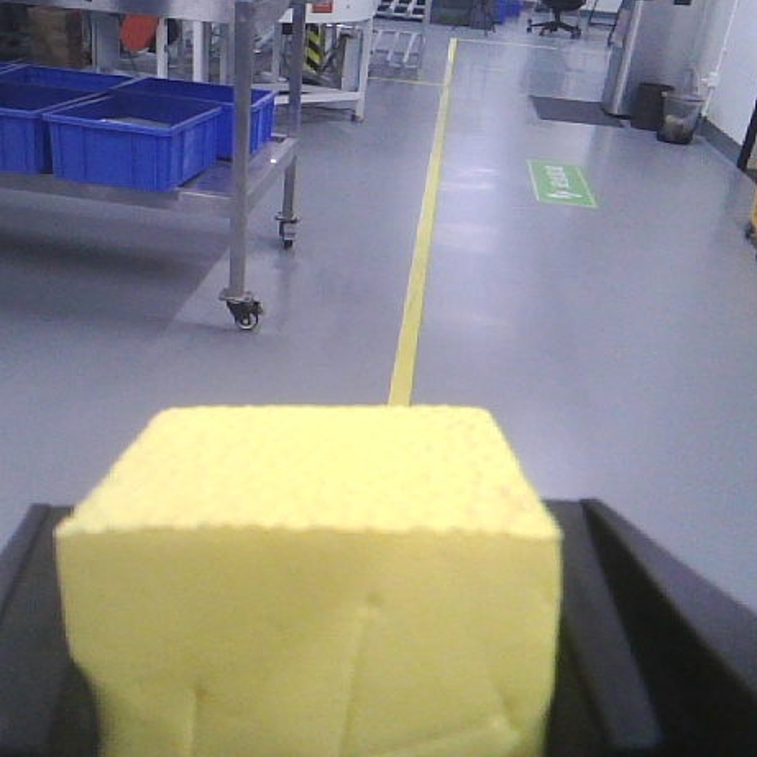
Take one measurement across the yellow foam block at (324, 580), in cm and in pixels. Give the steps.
Physical span ≈ 4.8 cm
Opposite edges: (59, 580), (560, 580)
Apparent span = 560 − 59 = 501 px
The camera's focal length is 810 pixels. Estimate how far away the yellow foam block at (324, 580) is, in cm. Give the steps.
Depth = focal length × physical span ÷ apparent span = 810 × 4.8 ÷ 501 = 7.8 cm
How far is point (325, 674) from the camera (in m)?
0.080
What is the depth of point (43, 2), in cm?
194.4
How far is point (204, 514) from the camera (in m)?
0.077
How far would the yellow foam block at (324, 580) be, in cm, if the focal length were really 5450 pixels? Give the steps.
Depth = focal length × physical span ÷ apparent span = 5450 × 4.8 ÷ 501 = 52.2 cm
